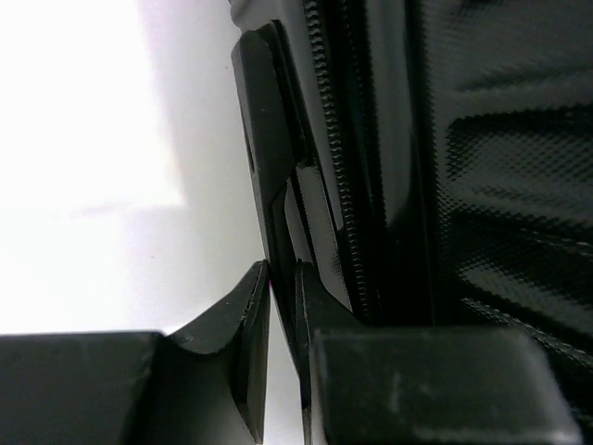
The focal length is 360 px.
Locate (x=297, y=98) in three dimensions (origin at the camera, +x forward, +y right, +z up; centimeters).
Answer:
(12.4, 0.1, 4.4)

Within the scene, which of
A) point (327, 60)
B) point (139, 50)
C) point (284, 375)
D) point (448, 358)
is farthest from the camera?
point (284, 375)

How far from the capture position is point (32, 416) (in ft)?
0.097

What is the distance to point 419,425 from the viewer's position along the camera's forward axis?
0.093ft

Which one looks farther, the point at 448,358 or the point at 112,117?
the point at 112,117

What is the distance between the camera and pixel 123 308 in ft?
0.617

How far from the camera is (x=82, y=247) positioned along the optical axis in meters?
0.176

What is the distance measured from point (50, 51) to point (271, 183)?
0.392 feet

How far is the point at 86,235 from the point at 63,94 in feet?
0.215

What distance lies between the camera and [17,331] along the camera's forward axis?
172 mm

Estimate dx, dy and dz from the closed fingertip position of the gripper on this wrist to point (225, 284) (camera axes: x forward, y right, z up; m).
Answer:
(0.058, -0.033, -0.014)

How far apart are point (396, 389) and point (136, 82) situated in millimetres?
184

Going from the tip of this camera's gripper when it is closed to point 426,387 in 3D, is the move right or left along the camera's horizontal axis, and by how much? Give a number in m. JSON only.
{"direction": "right", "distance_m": 0.018}

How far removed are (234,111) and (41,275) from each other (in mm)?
124

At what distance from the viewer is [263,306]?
0.116m

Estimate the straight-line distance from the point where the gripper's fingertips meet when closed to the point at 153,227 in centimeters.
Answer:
7.9

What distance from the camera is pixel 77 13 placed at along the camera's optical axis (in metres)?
0.157

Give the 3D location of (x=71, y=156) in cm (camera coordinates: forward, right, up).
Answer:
(16.7, -10.4, 3.3)

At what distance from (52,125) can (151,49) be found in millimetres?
57

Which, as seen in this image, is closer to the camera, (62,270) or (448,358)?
(448,358)

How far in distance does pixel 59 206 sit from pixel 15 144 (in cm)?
3.2

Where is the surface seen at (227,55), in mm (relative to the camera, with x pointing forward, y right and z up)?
(184, -35, 89)

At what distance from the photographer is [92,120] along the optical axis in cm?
16.7

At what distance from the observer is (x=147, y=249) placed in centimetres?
18.8

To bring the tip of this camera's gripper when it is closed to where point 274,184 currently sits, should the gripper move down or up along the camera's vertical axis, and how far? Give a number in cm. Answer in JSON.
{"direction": "up", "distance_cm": 3.4}

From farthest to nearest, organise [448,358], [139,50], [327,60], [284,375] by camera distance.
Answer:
[284,375] > [139,50] > [327,60] > [448,358]

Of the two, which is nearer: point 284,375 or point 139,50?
point 139,50
